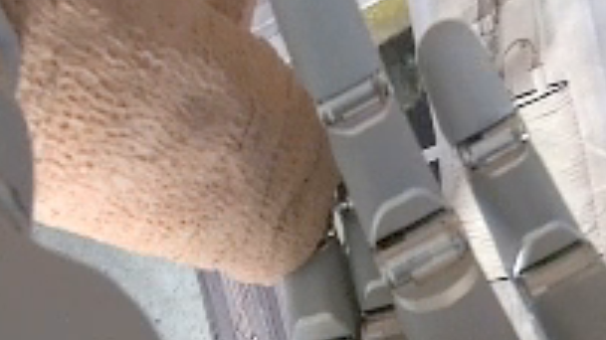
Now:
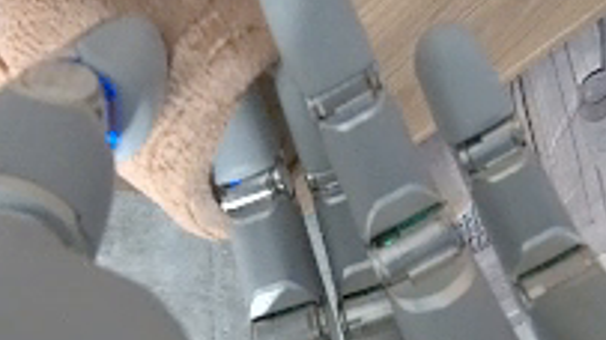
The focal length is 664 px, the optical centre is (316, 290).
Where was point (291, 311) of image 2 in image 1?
moved
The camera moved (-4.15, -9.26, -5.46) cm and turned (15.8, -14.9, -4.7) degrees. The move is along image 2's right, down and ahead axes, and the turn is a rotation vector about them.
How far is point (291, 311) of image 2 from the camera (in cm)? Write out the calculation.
In image 1: it moved, so can't triangulate
Depth by eye ≈ 13.1 cm
